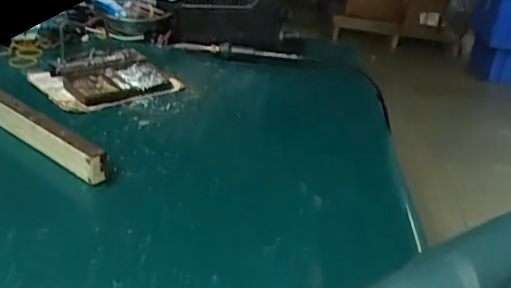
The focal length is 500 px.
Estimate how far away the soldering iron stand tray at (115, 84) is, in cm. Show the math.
Opposite edges: (27, 72), (184, 88)
True span ≈ 19.5 cm
Apparent span = √((184 - 27)² + (88 - 72)²) = 158 px
Depth = focal length × true span / apparent span = 500 × 19.5 / 158 = 61.7 cm
